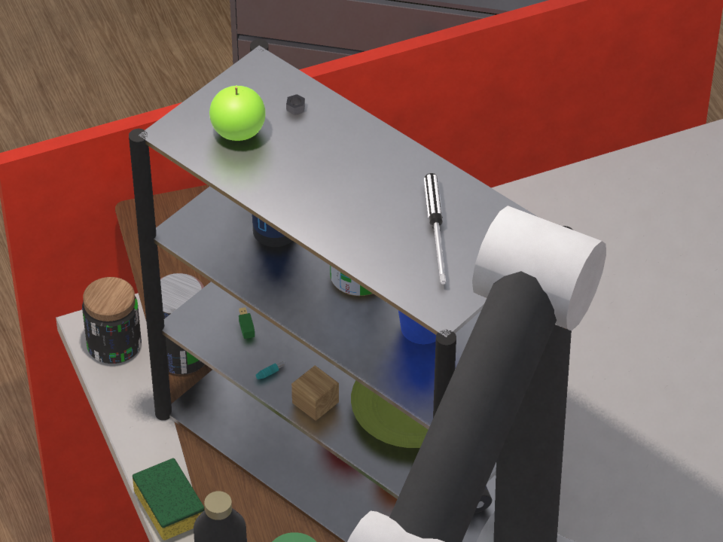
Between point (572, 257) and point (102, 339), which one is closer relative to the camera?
point (572, 257)

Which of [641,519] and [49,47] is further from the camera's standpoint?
[49,47]

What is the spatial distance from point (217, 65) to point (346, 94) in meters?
1.418

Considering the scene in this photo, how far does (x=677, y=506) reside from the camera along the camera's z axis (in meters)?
2.931

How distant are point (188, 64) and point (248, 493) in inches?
74.61

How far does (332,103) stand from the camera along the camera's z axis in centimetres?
270.6

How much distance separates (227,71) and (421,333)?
365 millimetres

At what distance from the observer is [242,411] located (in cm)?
301.9

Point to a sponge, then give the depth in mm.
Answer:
[168,498], 2898 mm

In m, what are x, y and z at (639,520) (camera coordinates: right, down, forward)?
(0.327, 0.294, 2.918)

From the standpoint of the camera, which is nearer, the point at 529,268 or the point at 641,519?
the point at 529,268

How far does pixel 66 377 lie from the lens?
11.490ft

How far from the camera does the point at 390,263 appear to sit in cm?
254.6

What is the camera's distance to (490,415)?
7.389 ft

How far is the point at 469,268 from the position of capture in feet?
8.338

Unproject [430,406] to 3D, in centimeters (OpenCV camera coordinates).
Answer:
(7.3, 14.3, 262.1)

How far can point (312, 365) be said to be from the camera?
286.3cm

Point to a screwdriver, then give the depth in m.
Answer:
(435, 217), 2.571 m

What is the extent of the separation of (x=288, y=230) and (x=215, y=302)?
1.226 ft
